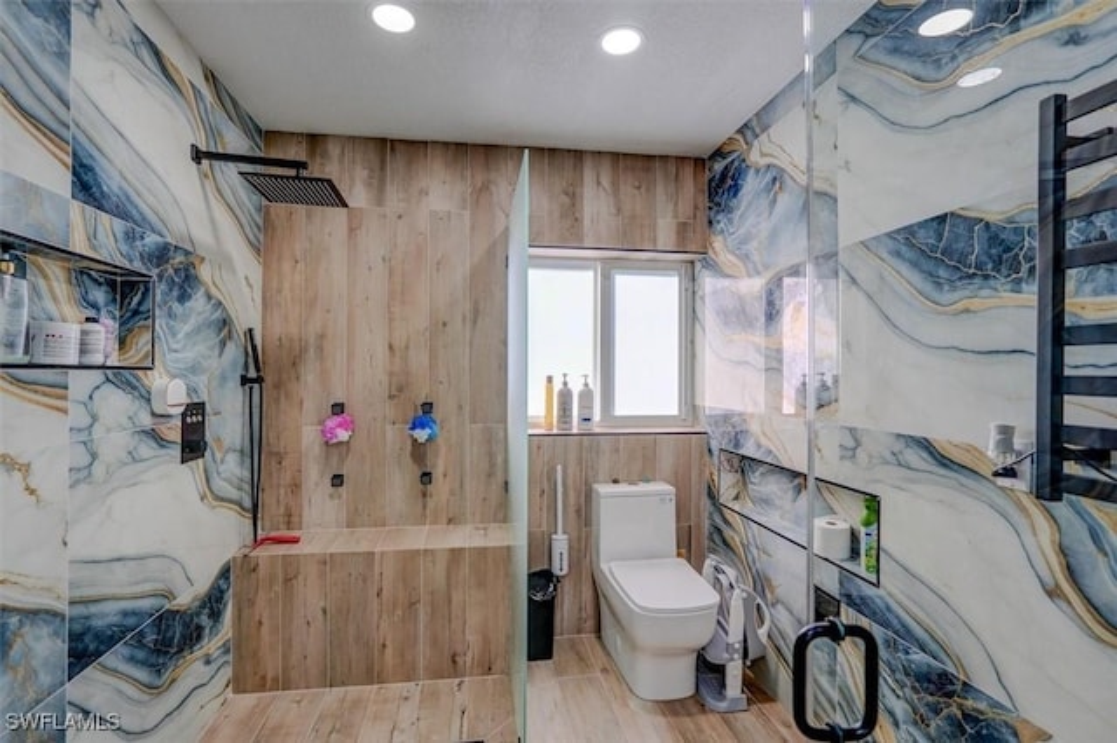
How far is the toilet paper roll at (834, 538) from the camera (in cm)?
151.5
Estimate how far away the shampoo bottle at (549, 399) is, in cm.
279.9
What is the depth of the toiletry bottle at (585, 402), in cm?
278.1
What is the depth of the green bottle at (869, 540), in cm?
143.8
